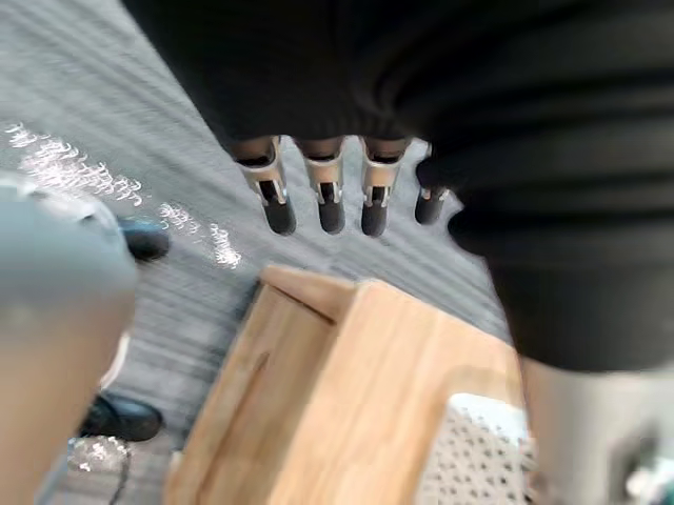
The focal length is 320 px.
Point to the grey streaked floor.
(117, 95)
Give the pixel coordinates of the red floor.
not in this picture
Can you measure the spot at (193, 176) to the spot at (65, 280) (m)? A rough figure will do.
0.46
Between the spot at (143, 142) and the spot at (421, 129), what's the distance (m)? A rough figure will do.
0.64
